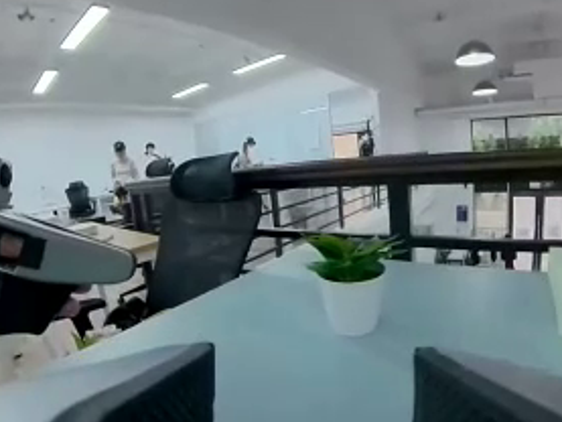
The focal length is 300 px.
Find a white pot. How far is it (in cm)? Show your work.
Position in the image: (354, 307)
Opposite edges: (325, 308), (379, 304)
Apparent size = sqrt((379 - 325)^2 + (308 - 304)^2) = 54 px
Real size ≈ 8.1 cm
Depth = focal length * real size / apparent size = 300 * 8.1 / 54 = 45.0 cm
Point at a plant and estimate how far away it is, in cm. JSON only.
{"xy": [349, 260], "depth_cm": 44.6}
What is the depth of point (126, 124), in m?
6.119
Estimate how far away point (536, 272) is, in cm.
57.0
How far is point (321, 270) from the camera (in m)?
0.449
